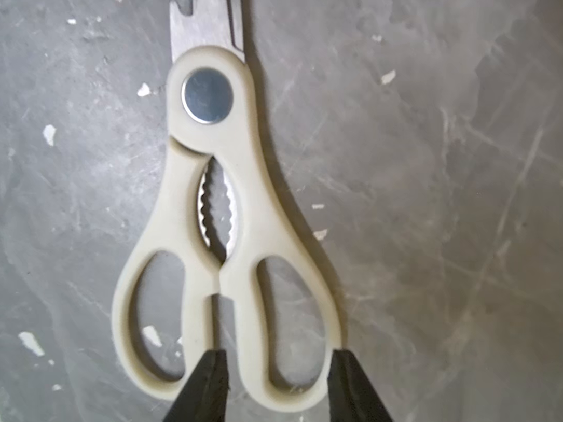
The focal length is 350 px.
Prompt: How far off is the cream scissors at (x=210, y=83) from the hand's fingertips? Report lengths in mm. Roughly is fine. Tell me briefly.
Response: Around 80mm, I'd say.

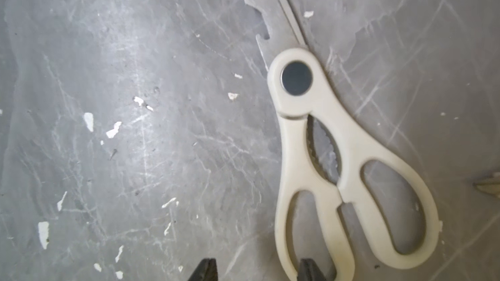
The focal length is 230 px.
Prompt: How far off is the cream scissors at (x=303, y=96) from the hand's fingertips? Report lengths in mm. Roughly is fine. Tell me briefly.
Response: Around 83mm, I'd say.

